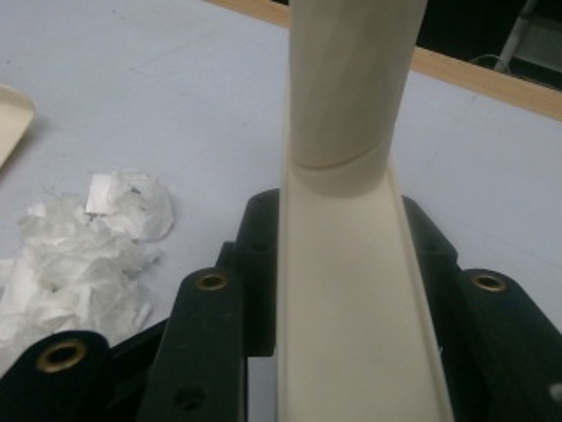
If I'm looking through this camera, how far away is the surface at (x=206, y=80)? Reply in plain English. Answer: The z-distance from the camera to the surface at (x=206, y=80) is 30.4 centimeters.
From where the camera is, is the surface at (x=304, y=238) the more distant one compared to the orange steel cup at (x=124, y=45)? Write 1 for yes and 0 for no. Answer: I don't see any orange steel cup in this image.
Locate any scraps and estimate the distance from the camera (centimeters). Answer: (x=65, y=264), 18.3 centimeters
